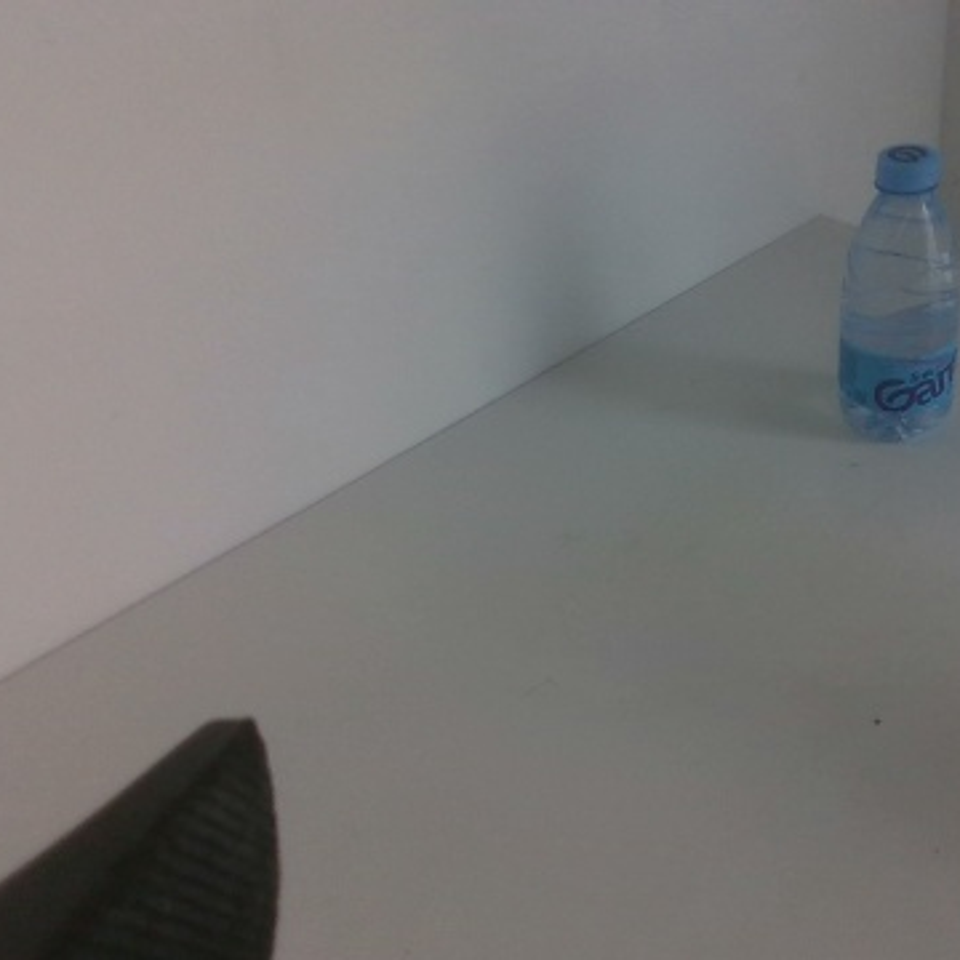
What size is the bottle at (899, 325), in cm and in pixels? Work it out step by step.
Actual span ≈ 16.0 cm
Endpoints: (894, 441), (907, 145)
Span in pixels = √((907 − 894)² + (441 − 145)²) = 296 px
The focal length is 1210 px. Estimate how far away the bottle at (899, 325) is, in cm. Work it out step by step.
Distance = focal length × actual span ÷ span in pixels = 1210 × 16.0 ÷ 296 = 65.4 cm
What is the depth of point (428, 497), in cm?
71.0
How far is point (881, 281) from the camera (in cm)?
62.3
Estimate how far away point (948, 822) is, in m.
0.496
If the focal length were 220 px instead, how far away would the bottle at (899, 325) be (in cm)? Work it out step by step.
Distance = focal length × actual span ÷ span in pixels = 220 × 16.0 ÷ 296 = 11.9 cm
